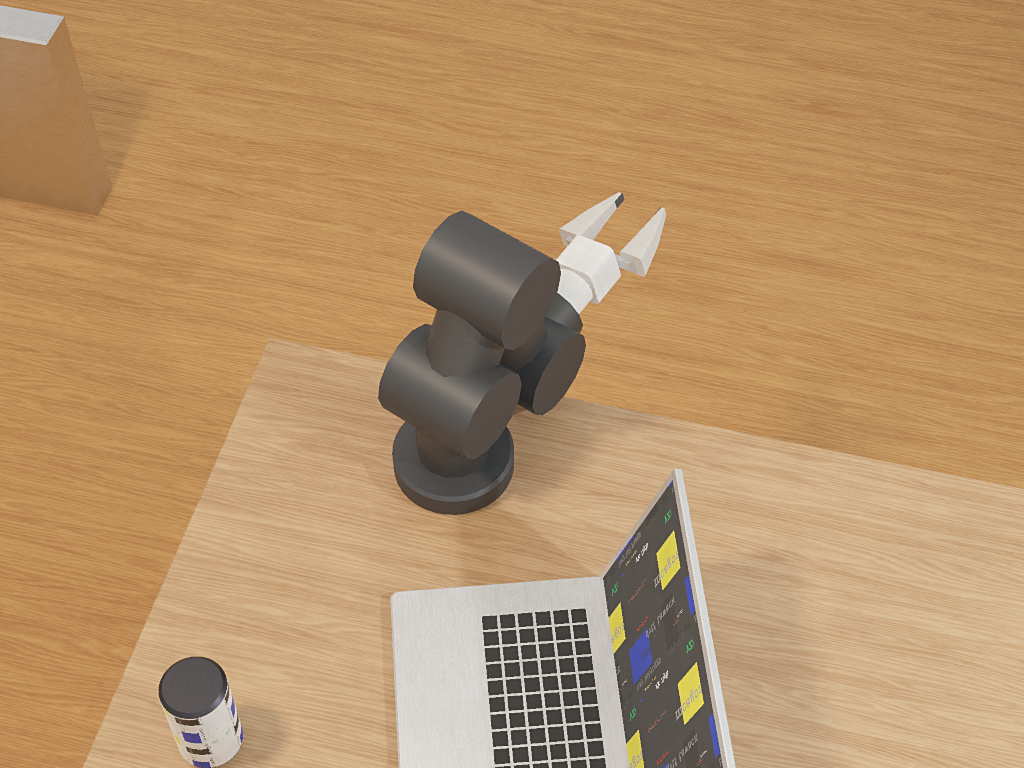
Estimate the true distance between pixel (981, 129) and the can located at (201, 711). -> 6.8 ft
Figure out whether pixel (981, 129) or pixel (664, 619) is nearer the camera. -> pixel (664, 619)
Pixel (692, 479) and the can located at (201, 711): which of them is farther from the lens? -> pixel (692, 479)
